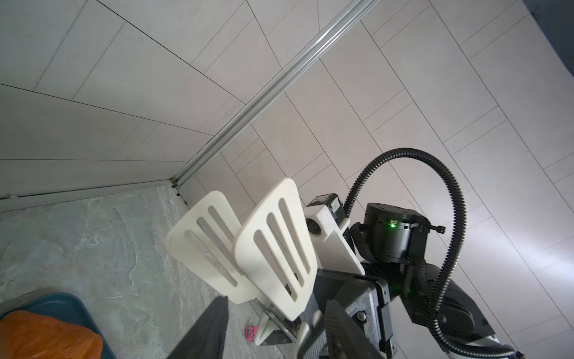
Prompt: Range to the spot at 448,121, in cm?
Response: 48.6 cm

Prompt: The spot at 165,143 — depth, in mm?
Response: 488 mm

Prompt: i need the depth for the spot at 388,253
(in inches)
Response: 8.8 in

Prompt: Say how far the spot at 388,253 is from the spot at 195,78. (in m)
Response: 0.411 m

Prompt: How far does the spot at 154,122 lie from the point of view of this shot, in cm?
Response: 40.6 cm

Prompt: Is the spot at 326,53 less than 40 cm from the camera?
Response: nope

